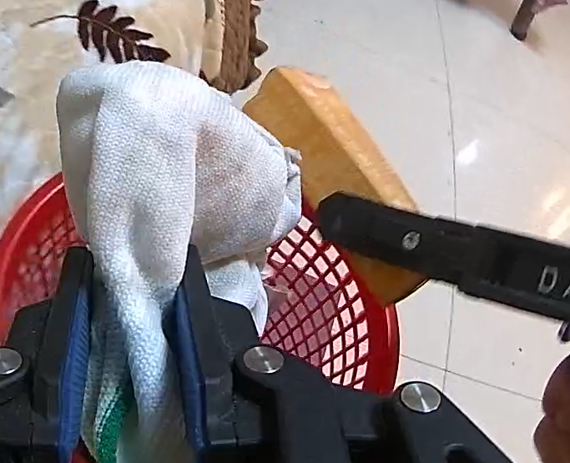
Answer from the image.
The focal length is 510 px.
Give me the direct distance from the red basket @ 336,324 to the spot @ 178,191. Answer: Roughly 22 cm.
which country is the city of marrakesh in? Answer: morocco
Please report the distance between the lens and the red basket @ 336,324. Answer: Roughly 30 cm.
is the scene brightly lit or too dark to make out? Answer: brightly lit
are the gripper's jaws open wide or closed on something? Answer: closed on something
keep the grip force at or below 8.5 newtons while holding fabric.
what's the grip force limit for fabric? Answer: 8.5 newtons
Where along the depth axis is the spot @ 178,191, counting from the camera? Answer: Roughly 10 cm.
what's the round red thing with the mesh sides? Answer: a plastic basket
